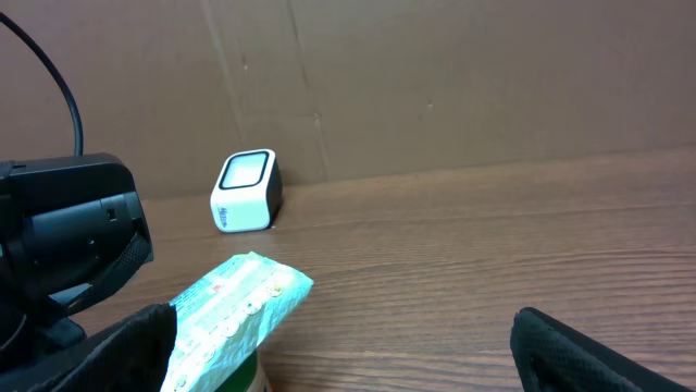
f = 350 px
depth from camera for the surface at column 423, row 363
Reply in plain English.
The depth is 28.4cm.

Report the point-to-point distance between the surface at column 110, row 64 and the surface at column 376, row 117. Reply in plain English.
48.8cm

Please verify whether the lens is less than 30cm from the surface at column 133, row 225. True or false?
True

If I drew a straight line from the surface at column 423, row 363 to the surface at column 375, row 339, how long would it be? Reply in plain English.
Close to 4.8cm.

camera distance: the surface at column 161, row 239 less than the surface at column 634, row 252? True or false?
False

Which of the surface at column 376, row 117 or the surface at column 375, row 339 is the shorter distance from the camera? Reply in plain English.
The surface at column 375, row 339, it seems.

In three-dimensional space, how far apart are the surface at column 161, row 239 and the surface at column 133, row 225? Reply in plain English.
~42.0cm

